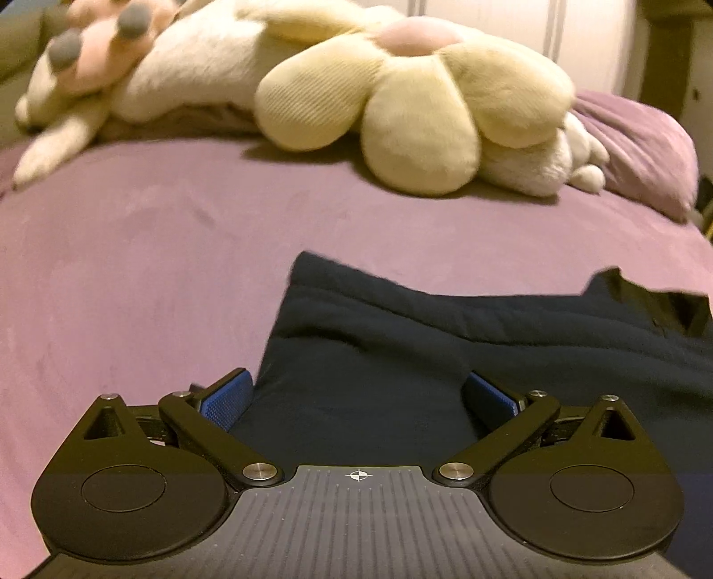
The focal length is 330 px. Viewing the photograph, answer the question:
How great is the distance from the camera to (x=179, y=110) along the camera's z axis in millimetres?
524

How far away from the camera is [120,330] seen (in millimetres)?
182

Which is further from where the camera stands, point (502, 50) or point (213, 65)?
point (213, 65)

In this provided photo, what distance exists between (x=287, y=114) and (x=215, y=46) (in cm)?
26.8

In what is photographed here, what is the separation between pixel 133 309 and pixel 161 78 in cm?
56.3

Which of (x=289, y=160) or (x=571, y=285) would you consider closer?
(x=571, y=285)

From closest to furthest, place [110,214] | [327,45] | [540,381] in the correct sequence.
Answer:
[540,381] → [110,214] → [327,45]

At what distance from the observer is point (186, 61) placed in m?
0.442

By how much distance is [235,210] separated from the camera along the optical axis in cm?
31.6

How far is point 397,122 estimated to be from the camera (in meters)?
0.361

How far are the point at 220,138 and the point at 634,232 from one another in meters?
0.735

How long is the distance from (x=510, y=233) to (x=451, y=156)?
0.116m

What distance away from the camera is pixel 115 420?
0.073m

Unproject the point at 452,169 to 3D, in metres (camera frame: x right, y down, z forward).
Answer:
(0.112, -0.150, 0.363)

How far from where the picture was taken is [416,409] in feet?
0.448

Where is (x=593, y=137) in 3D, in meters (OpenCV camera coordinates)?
(0.479, -0.321, 0.489)

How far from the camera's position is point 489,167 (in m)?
0.390

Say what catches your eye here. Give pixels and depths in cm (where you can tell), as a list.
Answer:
- purple bed cover (133,267): 23.4 cm
- cream flower-shaped plush (414,103): 35.1 cm
- dark navy garment (401,338)
- white plush toy (178,67): 44.7 cm
